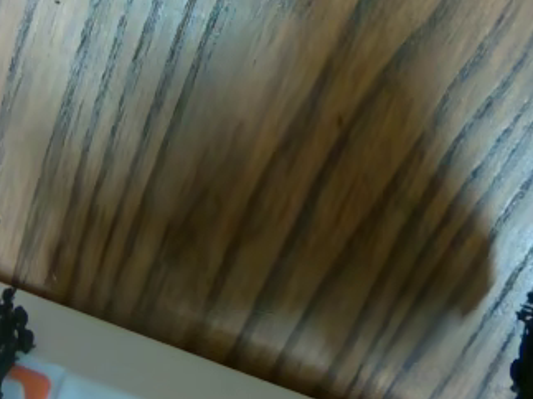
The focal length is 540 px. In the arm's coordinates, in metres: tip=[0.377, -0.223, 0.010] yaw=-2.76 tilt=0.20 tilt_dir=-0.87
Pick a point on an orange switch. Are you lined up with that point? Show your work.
Orange switch: at (35, 384)
Spot straight below the gripper: (276, 276)
Error right in the picture ~ -0.043 m
Error up in the picture ~ -0.013 m
Picture right, in the arm's axes = (cos(yaw), sin(yaw)) = (cos(-2.76), sin(-2.76)) = (-0.928, -0.372)
Picture up, in the arm's axes = (-sin(yaw), cos(yaw)) = (0.372, -0.928)
Move = error right * picture right + error up * picture up = -0.043 * (-0.928, -0.372) + (-0.013) * (0.372, -0.928) = (0.035, 0.028) m
Target = tip + move = (0.377, -0.223) + (0.035, 0.028) = (0.412, -0.195) m
Length of the move = sqrt(0.035**2 + 0.028**2) = 0.045 m
Lined up (within 0.02 m)? 0.045 >= 0.02, so no
